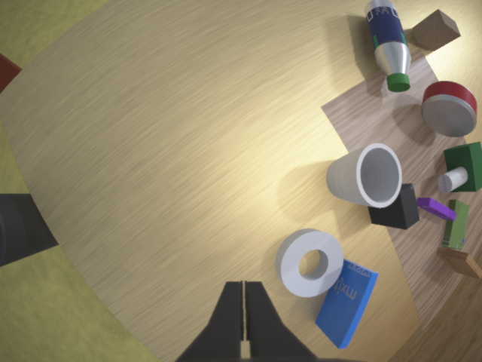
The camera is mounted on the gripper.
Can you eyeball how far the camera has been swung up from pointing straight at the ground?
9 deg
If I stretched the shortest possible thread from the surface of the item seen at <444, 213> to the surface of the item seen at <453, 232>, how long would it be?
0.009 metres
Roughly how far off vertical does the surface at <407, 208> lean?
89 deg
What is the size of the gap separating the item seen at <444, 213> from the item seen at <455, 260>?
0.042 metres
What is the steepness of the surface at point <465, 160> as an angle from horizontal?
90 deg
